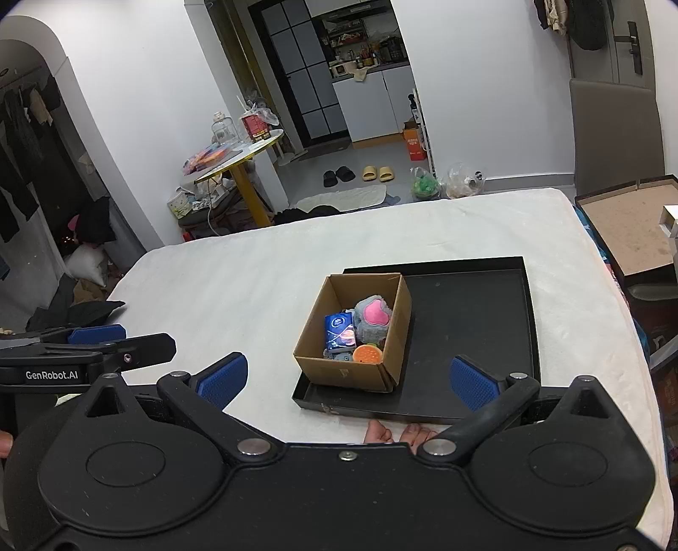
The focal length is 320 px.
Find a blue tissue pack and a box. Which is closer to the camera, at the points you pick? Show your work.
Blue tissue pack: at (340, 332), depth ≈ 51.3 cm
Box: at (342, 291), depth ≈ 57.8 cm
Depths: 51.3 < 57.8
Answer: blue tissue pack
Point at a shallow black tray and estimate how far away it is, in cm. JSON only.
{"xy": [471, 308], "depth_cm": 52.1}
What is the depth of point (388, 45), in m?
2.17
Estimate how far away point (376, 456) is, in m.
0.06
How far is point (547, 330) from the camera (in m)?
0.43
